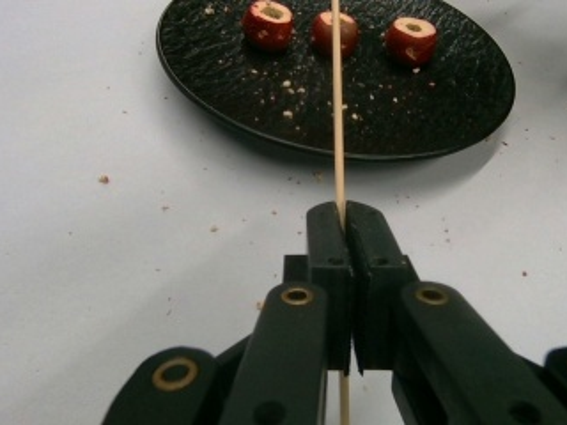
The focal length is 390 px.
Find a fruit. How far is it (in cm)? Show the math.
Location: (411, 30)
Edges: (385, 42), (434, 42)
Apparent span = 434 - 385 = 49 px
True span ≈ 2.9 cm
Depth = focal length · true span / apparent span = 390 · 2.9 / 49 = 23.1 cm
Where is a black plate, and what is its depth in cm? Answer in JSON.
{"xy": [419, 114], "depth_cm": 20.9}
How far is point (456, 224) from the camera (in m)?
0.18
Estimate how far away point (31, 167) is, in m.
0.17
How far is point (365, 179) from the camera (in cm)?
19.0
